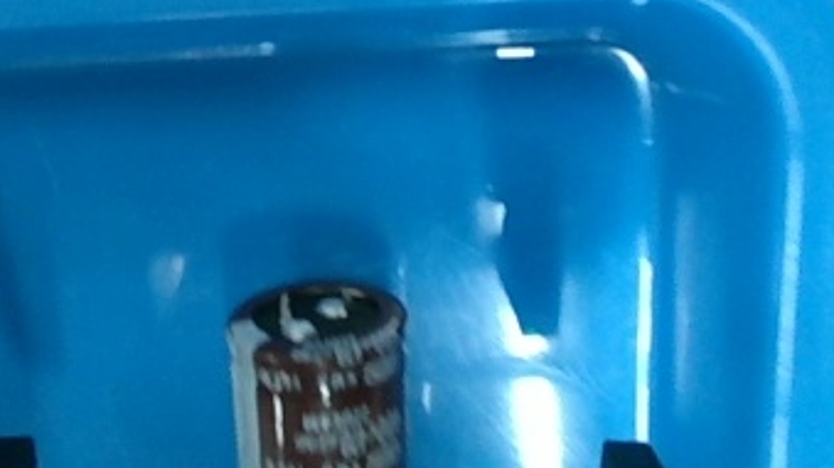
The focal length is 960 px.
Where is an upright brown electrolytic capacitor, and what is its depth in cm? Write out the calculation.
Pixel: (323, 442)
Edge pixels: (236, 442), (403, 439)
Span in the image = √((403 - 236)² + (442 - 439)²) = 167 px
True span ≈ 2.8 cm
Depth = focal length · true span / span in the image = 960 · 2.8 / 167 = 16.1 cm
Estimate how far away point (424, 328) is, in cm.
17.8
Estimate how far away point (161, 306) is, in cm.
17.7
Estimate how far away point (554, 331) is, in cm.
17.8
